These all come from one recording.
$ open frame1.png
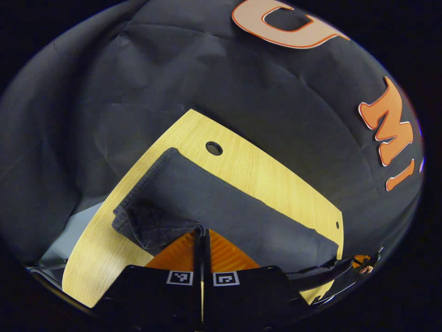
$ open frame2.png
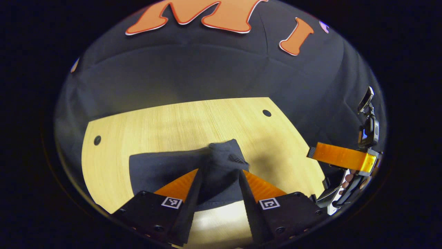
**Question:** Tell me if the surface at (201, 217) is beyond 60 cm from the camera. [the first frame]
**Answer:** No.

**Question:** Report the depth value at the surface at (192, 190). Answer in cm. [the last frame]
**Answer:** About 8.8 cm.

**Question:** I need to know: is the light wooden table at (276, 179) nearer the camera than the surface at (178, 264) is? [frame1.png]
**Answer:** No.

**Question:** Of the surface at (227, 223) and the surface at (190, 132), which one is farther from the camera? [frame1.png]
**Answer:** The surface at (190, 132).

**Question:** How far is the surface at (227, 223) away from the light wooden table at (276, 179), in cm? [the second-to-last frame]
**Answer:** About 31.8 cm.

